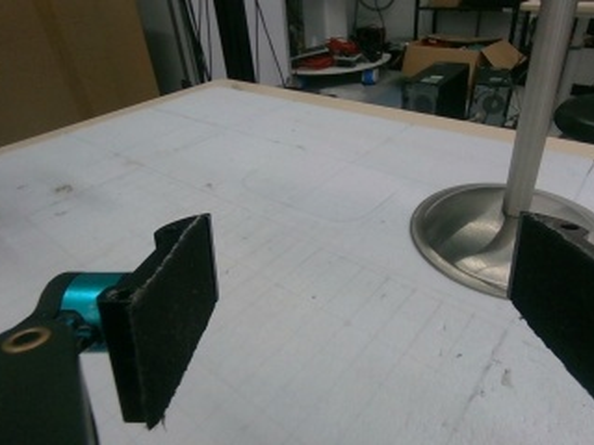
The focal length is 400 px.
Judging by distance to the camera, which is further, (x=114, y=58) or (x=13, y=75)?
(x=114, y=58)

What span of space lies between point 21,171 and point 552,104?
0.534m

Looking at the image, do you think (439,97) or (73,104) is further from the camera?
(73,104)

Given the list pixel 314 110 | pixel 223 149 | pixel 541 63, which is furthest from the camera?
pixel 314 110

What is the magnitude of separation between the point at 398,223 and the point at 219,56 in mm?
1504

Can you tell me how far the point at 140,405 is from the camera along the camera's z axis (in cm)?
6.6

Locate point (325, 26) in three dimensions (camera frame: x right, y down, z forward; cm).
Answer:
(22.9, -153.8, 314.7)

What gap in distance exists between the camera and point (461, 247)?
0.918 feet

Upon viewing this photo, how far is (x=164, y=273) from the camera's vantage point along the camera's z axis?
7.5 centimetres

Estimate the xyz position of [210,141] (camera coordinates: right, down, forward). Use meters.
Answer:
(-0.105, -0.099, 0.503)

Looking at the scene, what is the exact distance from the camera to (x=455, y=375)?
202 mm

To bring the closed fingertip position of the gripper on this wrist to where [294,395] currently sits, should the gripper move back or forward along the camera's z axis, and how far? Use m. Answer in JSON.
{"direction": "forward", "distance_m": 0.092}

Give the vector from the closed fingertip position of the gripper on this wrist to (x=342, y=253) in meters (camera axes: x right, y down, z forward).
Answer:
(0.018, 0.016, 0.183)

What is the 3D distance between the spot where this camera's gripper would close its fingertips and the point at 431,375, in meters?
0.129

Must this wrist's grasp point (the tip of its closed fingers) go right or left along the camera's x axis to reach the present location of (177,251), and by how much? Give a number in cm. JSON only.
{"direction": "left", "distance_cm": 3.9}

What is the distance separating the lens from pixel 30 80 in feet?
5.466

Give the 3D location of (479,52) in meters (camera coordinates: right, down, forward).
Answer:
(1.073, -0.997, 2.293)

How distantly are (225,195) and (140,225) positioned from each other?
3.11 inches

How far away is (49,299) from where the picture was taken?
76 millimetres

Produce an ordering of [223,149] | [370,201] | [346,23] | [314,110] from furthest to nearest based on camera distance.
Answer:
[346,23]
[314,110]
[223,149]
[370,201]

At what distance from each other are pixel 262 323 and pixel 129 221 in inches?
7.22

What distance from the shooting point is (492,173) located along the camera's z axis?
0.371 metres

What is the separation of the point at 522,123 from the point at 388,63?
3.289 meters

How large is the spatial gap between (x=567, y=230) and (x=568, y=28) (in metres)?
0.193

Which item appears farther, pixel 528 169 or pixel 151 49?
pixel 151 49

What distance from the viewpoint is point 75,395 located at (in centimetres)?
5.0

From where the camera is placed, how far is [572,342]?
0.076 meters
